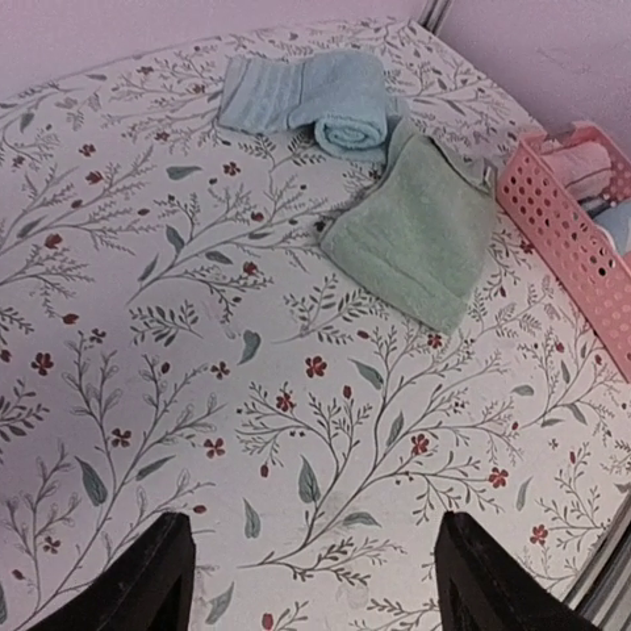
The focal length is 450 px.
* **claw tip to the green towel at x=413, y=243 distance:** 32 cm.
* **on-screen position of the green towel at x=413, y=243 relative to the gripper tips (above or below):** Above.
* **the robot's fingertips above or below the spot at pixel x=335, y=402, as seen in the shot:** Below.
